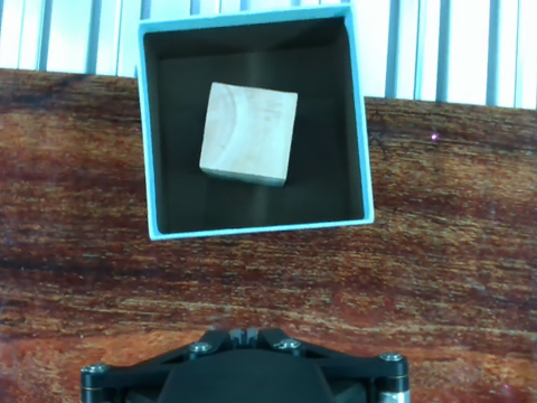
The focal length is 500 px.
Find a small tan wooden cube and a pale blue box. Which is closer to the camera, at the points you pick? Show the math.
Small tan wooden cube: pixel (250, 112), depth ~ 34.2 cm
Pale blue box: pixel (284, 50), depth ~ 40.3 cm
Compare the depths: 34.2 < 40.3
Closer to the camera: small tan wooden cube
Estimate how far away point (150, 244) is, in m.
0.401
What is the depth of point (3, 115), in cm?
40.8
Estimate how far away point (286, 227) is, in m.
0.327
